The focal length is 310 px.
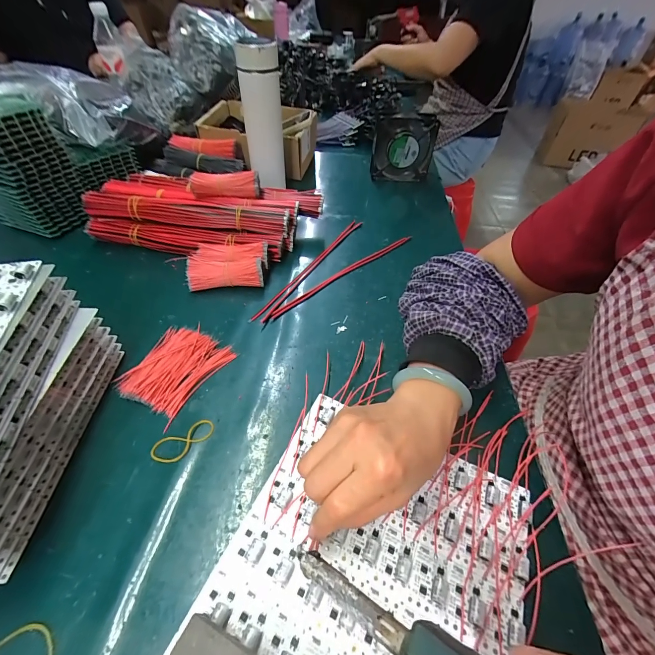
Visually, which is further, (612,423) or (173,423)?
(173,423)

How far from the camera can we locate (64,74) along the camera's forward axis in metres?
0.479

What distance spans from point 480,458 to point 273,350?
9.33 inches

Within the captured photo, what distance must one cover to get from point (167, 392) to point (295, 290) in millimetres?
209

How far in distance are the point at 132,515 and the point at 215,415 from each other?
98 millimetres

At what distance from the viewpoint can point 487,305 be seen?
31.3cm

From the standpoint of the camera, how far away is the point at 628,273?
207mm

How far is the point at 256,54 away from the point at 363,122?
41.7 cm

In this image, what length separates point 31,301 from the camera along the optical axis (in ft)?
0.868

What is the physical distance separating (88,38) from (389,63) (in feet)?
3.123

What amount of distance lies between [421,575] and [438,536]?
0.100 ft

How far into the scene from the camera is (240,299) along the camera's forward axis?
42.8cm

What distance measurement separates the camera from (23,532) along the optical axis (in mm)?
234

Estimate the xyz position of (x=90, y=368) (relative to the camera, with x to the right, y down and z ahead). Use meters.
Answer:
(-0.231, 0.040, 0.307)

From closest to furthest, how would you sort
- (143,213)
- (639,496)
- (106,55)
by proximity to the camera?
(639,496) < (143,213) < (106,55)

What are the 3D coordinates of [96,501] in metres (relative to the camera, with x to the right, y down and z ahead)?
(-0.190, 0.143, 0.258)

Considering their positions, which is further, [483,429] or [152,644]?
[483,429]

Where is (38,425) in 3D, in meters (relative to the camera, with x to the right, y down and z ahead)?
(-0.229, 0.078, 0.249)

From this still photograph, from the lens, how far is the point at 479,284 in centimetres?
32.3

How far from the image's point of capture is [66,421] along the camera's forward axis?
0.902 feet

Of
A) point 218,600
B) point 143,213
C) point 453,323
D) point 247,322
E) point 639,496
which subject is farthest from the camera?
point 143,213

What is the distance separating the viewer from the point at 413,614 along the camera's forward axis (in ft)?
0.705

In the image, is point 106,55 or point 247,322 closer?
point 247,322
